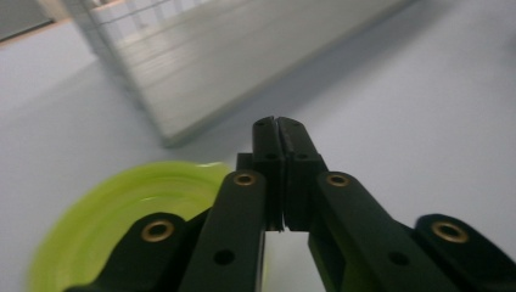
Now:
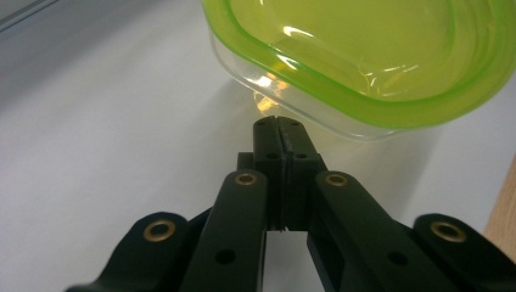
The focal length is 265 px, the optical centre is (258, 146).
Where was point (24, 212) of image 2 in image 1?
hidden
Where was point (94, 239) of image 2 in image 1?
hidden
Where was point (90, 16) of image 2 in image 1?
[294, 93]
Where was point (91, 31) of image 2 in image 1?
[296, 101]
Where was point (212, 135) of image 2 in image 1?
[372, 169]
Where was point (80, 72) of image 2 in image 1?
hidden
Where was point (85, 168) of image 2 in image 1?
hidden
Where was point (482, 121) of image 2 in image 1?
out of view
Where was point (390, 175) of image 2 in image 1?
[495, 211]
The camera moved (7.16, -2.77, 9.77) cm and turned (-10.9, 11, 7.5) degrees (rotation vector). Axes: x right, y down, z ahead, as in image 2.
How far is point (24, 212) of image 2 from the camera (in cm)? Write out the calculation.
In image 1: hidden, so can't triangulate
Estimated depth ≈ 10.8 cm
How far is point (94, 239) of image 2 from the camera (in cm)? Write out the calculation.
In image 1: hidden, so can't triangulate
Estimated depth ≈ 10.6 cm
